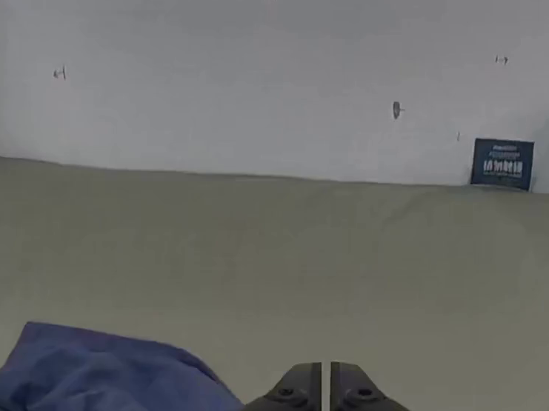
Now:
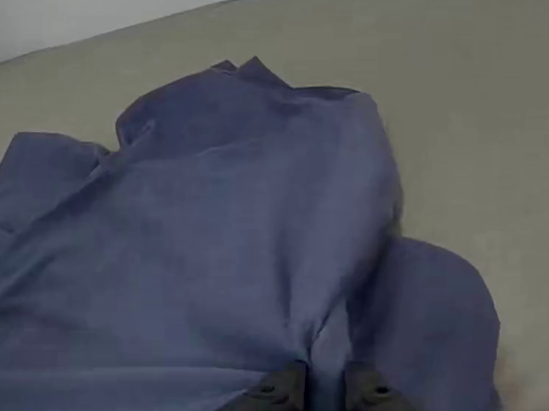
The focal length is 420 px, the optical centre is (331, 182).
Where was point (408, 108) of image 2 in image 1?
[347, 348]
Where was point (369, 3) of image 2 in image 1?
[333, 217]
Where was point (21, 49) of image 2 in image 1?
[12, 149]
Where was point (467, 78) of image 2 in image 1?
[398, 324]
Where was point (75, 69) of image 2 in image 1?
[67, 207]
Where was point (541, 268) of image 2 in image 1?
out of view
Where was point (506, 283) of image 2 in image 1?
out of view
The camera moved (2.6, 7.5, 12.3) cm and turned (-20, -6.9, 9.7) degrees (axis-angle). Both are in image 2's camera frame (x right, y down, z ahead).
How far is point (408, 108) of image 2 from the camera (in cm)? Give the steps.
Match in image 1: (347, 348)
Lens distortion: too large to triangulate
Depth by eye ≈ 34.7 cm
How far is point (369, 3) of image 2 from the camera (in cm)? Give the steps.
Match in image 1: (333, 217)
Lens distortion: too large to triangulate
Depth by eye ≈ 65.2 cm
